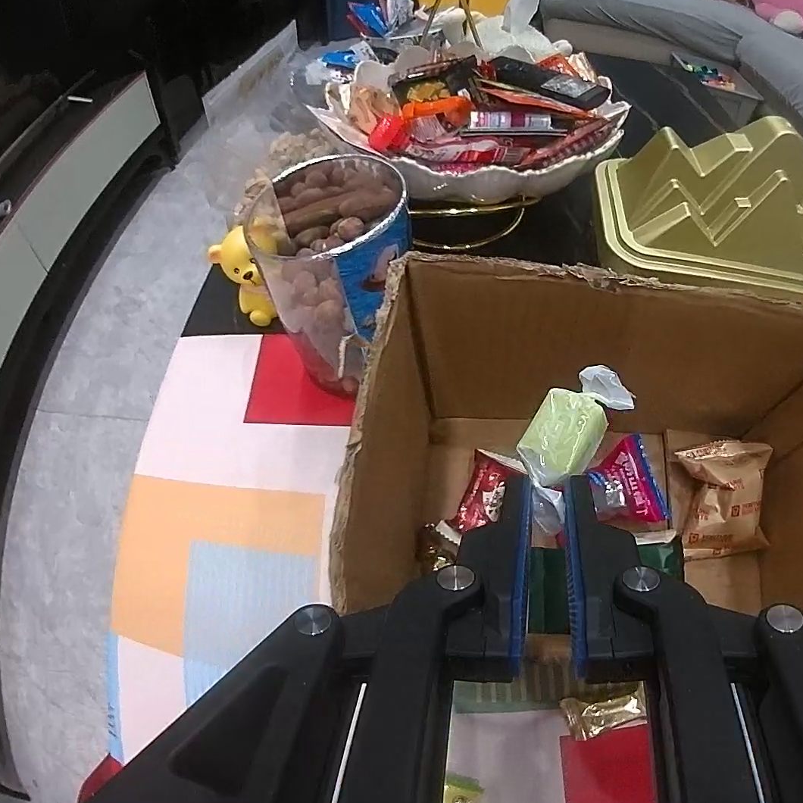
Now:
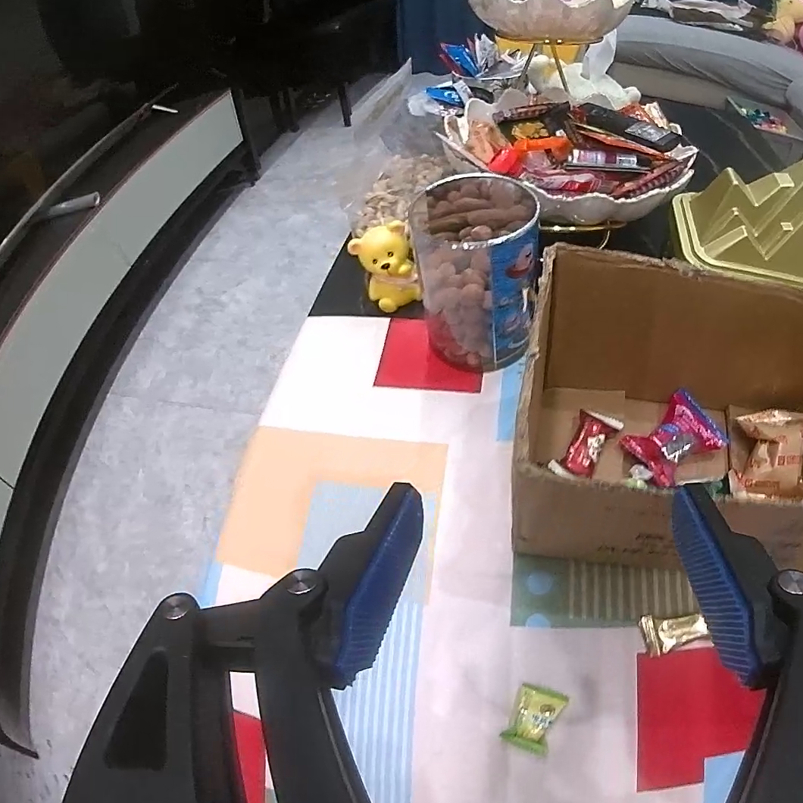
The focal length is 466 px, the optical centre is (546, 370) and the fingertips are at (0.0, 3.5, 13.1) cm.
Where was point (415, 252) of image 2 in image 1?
[258, 265]
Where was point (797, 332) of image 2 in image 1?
[755, 348]
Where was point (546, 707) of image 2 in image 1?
[459, 799]
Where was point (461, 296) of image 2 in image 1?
[316, 316]
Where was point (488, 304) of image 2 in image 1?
[350, 324]
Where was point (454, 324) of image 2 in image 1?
[319, 347]
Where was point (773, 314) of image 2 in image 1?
[723, 327]
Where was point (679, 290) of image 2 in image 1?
[590, 304]
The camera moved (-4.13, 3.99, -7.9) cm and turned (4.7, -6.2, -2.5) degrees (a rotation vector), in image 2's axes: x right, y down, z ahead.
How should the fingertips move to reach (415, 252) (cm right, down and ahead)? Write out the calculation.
Same point in image 1: (258, 265)
Lens distortion: too large to triangulate
Depth by eye ≈ 32.6 cm
Right of the camera ≈ -9.7 cm
Down from the camera ≈ -8.7 cm
Offset = (right, down, depth) − fingertips = (-9.7, -8.7, 32.6) − (0.0, 3.5, 13.1) = (-9.7, -12.2, 19.5) cm
Between the fingers? no
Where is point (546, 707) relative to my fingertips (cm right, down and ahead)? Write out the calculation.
Same point in image 1: (459, 799)
Lens distortion: too large to triangulate
Depth by eye ≈ 23.7 cm
Right of the camera ≈ 0.0 cm
Down from the camera ≈ 21.1 cm
Offset = (right, down, depth) − fingertips = (0.0, 21.1, 23.7) − (0.0, 3.5, 13.1) = (0.0, 17.6, 10.6) cm
Between the fingers? no
